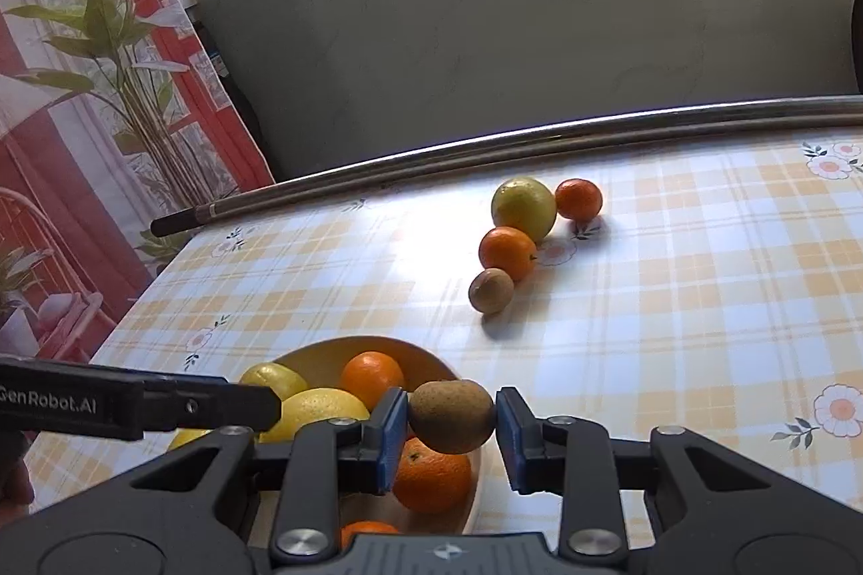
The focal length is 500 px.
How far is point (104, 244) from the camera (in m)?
0.789
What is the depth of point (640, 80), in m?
1.276
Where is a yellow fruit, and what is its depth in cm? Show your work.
Pixel: (523, 204)
Endpoints: (495, 193), (554, 220)
Apparent span = sqrt((554 - 495)^2 + (220 - 193)^2) = 65 px
Physical span: about 4.5 cm
Depth = focal length * physical span / apparent span = 500 * 4.5 / 65 = 34.6 cm
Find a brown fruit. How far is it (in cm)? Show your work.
Pixel: (452, 415)
Endpoints: (452, 380), (452, 454)
Apparent span = 454 - 380 = 74 px
Physical span: about 2.1 cm
Depth = focal length * physical span / apparent span = 500 * 2.1 / 74 = 14.2 cm
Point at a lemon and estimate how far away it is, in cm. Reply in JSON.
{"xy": [268, 370], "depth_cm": 27.2}
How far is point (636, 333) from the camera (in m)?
0.262
